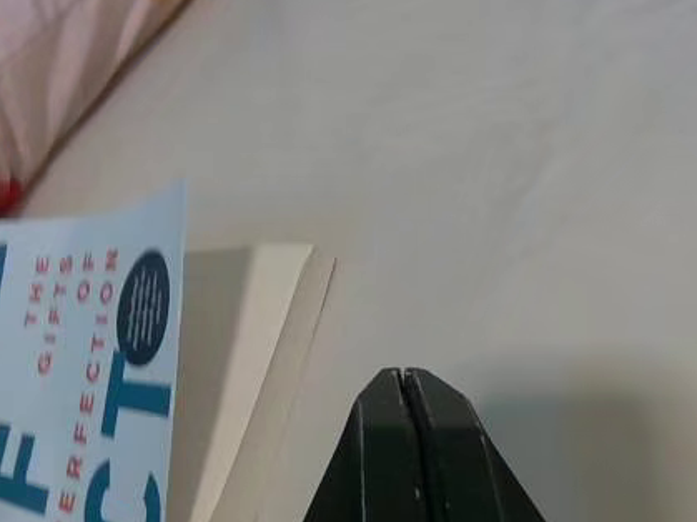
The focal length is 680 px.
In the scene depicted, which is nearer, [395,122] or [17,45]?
[395,122]

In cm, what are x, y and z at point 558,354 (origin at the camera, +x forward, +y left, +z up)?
(18.1, -5.7, -2.6)

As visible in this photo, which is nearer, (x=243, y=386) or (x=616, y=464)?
(x=616, y=464)

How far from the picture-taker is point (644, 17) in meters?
0.249

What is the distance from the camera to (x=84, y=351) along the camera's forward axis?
21.0cm

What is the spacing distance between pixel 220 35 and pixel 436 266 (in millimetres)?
258

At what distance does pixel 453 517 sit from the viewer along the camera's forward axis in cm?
7.0

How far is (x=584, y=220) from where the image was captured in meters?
0.205

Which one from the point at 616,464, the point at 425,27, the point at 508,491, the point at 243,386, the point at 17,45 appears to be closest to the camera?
the point at 508,491

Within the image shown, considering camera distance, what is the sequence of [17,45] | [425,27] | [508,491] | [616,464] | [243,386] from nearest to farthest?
[508,491]
[616,464]
[243,386]
[425,27]
[17,45]

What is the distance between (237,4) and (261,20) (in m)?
0.043

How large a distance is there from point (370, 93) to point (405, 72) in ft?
0.057

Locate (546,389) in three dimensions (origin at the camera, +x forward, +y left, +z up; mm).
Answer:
(176, -52, -34)

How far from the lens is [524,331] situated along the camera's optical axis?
19.0cm

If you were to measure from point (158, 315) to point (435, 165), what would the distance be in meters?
0.116

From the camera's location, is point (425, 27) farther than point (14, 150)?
No

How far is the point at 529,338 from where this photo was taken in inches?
7.39

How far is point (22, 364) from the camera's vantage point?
23.1 centimetres

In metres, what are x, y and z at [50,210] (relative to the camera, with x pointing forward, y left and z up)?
(0.385, 0.169, 0.028)

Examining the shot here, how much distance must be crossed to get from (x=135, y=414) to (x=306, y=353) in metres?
0.060

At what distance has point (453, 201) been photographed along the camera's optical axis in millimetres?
233

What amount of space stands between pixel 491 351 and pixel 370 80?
15.8cm

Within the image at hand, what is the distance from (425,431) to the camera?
0.274 feet
